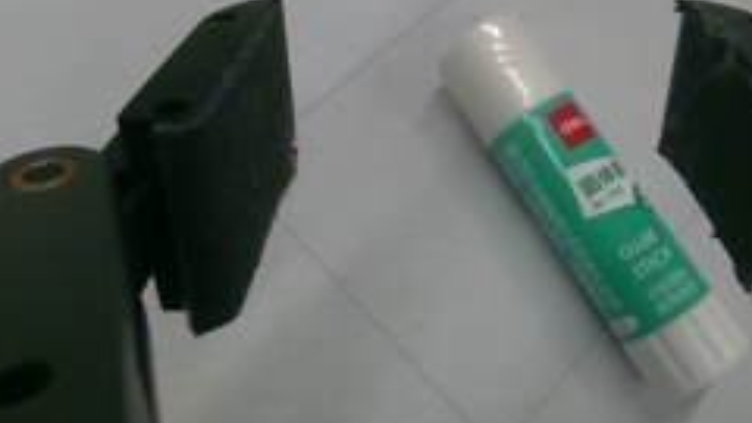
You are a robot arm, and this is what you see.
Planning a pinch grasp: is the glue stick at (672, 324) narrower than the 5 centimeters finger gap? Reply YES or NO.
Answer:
YES
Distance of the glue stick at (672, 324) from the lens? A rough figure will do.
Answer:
The camera is 15 centimeters from the glue stick at (672, 324).
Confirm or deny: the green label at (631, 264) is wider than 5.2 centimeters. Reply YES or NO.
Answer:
NO
